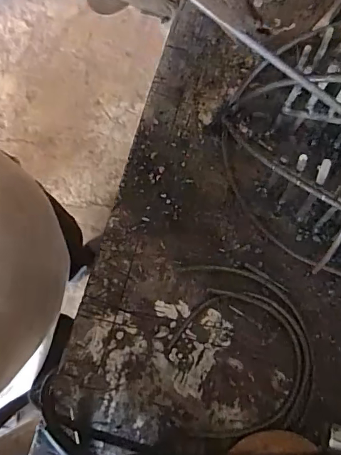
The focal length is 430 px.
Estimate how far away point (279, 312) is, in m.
0.347
